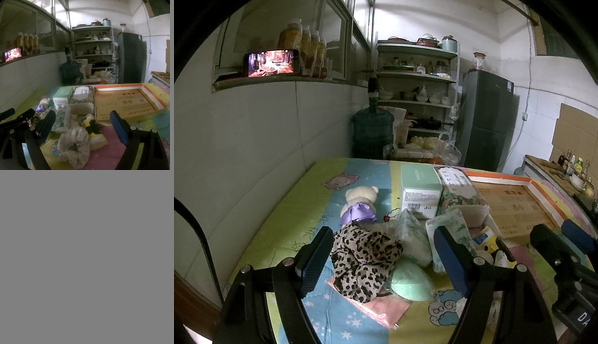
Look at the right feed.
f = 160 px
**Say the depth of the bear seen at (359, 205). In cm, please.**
25.4 centimeters

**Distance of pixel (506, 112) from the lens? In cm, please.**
145.2 centimeters

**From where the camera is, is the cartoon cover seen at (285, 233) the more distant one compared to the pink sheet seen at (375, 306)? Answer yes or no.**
yes

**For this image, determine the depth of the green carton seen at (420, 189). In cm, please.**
24.9 centimeters

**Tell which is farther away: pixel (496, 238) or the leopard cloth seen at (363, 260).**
pixel (496, 238)

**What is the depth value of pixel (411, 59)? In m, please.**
1.650 meters

